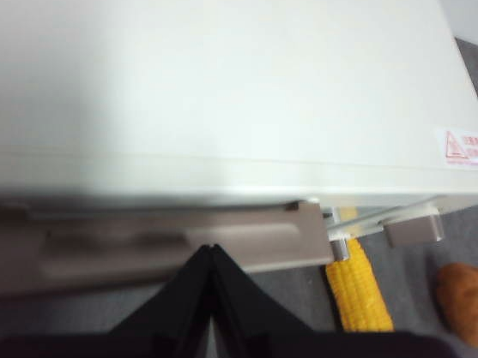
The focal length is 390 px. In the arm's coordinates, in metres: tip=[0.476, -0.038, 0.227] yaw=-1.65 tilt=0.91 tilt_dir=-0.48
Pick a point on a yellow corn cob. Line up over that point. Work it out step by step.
Yellow corn cob: at (357, 285)
Where the gripper would land: (90, 330)
Offset right in the image ≈ 0.242 m
Offset up in the image ≈ 0.044 m
Image right, in the arm's axes = (cos(yaw), sin(yaw)) = (cos(-1.65), sin(-1.65)) = (-0.079, -0.997)
Image up, in the arm's axes = (-sin(yaw), cos(yaw)) = (0.997, -0.079)
Move = offset right × image right + offset up × image up = 0.242 × (-0.079, -0.997) + 0.044 × (0.997, -0.079) = (0.025, -0.245) m
Target = tip + move = (0.476, -0.038) + (0.025, -0.245) = (0.501, -0.283) m
Length of the move = √(0.025² + (-0.245)²) = 0.246 m
Lined up before the move (within 0.02 m)? 0.246 ≥ 0.02, so no
